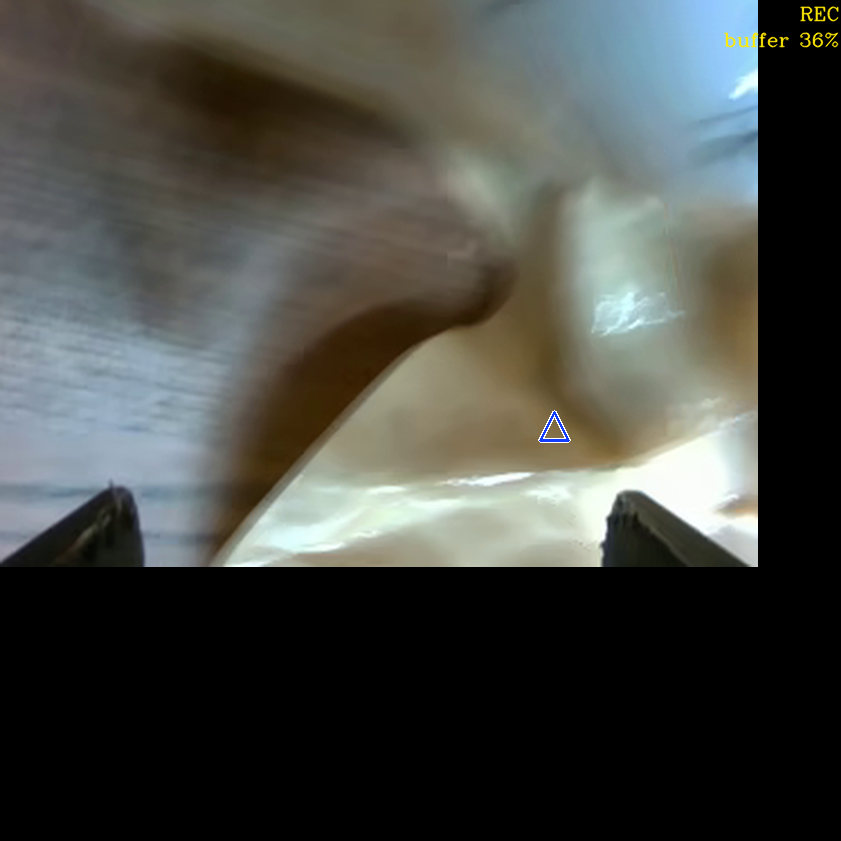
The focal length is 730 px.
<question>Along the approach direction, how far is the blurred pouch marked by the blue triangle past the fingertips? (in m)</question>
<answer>0.036 m from the fingertips.</answer>
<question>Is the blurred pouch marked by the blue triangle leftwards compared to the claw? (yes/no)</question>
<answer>No.</answer>
